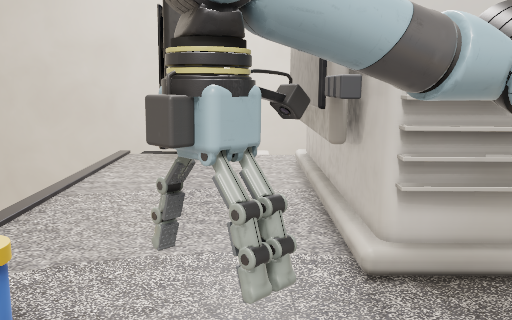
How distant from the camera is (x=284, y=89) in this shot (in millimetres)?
401

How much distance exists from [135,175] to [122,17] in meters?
1.901

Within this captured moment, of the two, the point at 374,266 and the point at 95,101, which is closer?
the point at 374,266

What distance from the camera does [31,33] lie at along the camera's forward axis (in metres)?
3.149

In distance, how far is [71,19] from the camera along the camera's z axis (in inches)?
123.49

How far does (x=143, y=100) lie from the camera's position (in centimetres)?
323.2

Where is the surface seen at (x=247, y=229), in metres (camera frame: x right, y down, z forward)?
(-0.006, 0.046, 0.304)

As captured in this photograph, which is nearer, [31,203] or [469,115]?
[469,115]

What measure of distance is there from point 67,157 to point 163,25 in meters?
1.790

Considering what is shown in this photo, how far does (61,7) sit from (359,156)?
285.1 centimetres

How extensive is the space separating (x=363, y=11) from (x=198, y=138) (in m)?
0.157

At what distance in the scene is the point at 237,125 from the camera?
1.056 feet

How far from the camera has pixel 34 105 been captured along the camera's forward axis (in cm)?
323.0

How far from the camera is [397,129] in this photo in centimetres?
77.2

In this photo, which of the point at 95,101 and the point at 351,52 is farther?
the point at 95,101

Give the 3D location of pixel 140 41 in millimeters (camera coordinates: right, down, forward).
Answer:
(-800, -821, 3165)

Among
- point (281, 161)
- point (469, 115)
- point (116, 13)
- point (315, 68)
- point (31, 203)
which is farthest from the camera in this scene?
point (116, 13)

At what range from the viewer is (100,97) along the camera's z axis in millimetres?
3225

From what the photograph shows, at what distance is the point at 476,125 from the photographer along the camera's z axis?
0.761m

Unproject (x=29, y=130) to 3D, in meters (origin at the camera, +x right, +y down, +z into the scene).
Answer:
(-1.616, -0.210, 3.259)

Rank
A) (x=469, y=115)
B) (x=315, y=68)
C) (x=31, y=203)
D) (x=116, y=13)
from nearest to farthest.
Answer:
(x=469, y=115) < (x=315, y=68) < (x=31, y=203) < (x=116, y=13)

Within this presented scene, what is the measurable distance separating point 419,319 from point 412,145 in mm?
284

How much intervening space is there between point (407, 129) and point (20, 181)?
10.642ft
